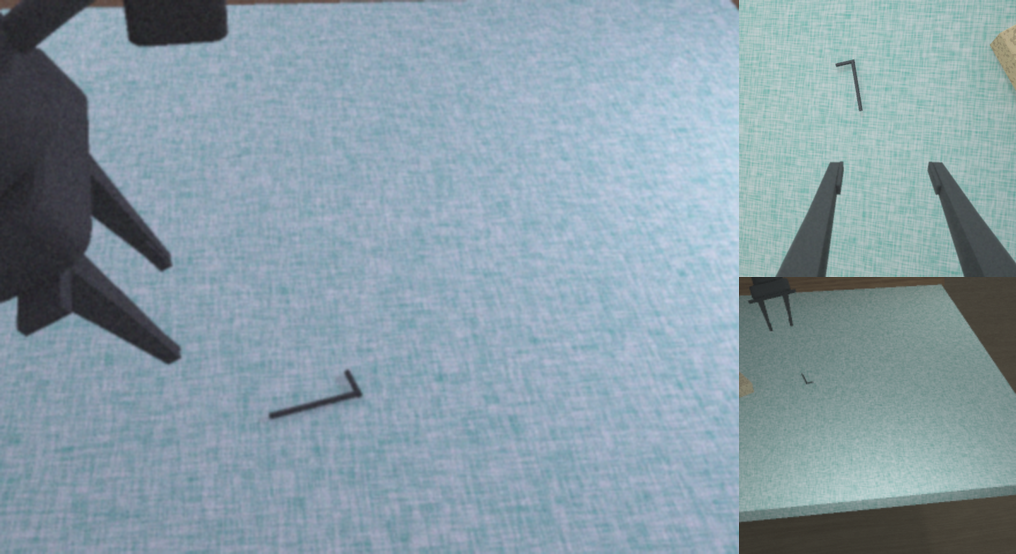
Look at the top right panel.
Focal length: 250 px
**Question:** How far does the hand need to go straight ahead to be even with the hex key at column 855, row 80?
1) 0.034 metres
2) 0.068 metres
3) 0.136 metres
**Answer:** 3) 0.136 metres

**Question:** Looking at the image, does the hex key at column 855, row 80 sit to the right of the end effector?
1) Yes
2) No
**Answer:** 2) No

